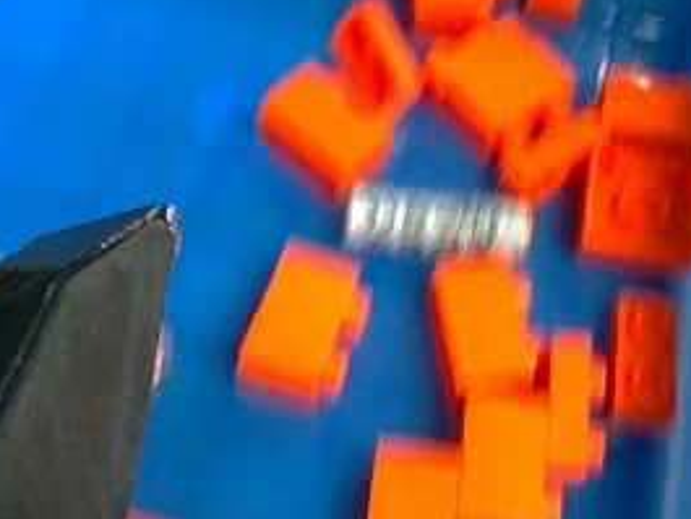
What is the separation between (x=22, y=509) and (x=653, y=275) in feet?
0.653

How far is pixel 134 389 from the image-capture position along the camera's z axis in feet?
0.296

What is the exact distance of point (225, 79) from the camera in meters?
0.271

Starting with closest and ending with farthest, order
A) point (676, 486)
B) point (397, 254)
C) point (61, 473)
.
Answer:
point (61, 473) → point (676, 486) → point (397, 254)

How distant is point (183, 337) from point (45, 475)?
16.4cm

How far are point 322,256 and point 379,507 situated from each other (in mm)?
65

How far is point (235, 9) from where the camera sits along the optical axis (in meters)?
0.282

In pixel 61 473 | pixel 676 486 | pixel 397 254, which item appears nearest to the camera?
pixel 61 473

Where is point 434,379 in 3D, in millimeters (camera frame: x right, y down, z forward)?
(20, 27, 232)

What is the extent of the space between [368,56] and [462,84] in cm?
2.7

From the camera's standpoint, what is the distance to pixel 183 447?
22.3 cm

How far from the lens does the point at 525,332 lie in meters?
0.226

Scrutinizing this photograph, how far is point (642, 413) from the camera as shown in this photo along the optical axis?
22.2 cm

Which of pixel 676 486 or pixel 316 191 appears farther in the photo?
pixel 316 191

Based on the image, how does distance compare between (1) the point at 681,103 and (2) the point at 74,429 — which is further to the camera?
(1) the point at 681,103

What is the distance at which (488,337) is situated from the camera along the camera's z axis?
22.5cm

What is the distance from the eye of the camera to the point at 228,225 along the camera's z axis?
250 millimetres

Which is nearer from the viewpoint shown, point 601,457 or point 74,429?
point 74,429

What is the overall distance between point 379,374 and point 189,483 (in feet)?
0.154

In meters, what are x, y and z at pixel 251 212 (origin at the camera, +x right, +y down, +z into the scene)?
(-0.022, -0.012, 0.252)

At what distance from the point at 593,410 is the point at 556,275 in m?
0.036

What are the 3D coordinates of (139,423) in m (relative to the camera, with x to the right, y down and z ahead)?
(-0.018, 0.014, 0.092)

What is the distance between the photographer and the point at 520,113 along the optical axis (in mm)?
256
